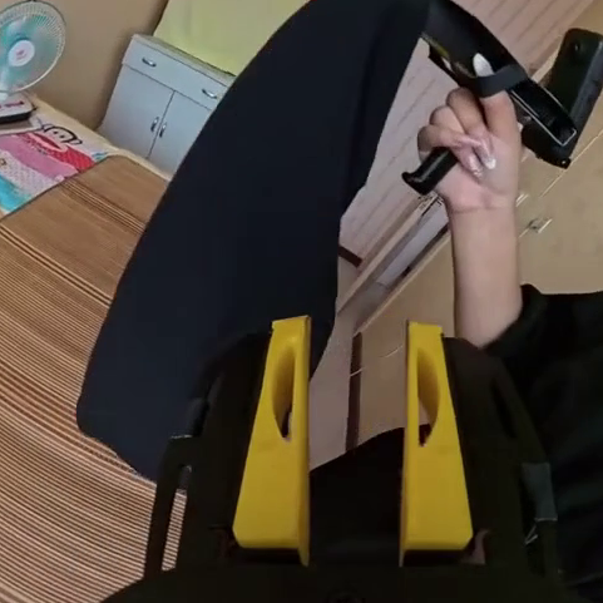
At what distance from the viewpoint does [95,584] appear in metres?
0.336

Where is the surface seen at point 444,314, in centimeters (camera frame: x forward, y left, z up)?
(139.0, -59.3, -4.8)

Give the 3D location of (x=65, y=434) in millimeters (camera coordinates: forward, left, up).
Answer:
(471, 379, -195)

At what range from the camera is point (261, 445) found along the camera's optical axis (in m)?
0.078

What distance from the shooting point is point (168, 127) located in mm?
1836

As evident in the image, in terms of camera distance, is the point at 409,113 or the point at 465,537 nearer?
the point at 465,537

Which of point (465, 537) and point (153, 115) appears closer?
point (465, 537)

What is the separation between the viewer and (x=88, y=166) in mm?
960

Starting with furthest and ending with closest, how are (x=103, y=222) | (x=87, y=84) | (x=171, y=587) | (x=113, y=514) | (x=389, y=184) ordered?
(x=389, y=184) → (x=87, y=84) → (x=103, y=222) → (x=113, y=514) → (x=171, y=587)

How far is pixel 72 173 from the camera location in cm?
90.2

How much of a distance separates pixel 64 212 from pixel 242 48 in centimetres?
146.0

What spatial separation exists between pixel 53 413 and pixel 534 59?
9.101 ft

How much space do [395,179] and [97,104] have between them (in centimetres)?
187.6

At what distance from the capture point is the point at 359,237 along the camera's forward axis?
2494 mm

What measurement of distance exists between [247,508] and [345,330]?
207.1cm

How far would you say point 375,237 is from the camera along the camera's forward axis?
246.7 centimetres

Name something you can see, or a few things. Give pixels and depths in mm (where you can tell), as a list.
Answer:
- small fan [15, 54]
- black long sleeve [256, 216]
- white cabinet [163, 104]: 1752 mm

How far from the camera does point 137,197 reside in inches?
38.44
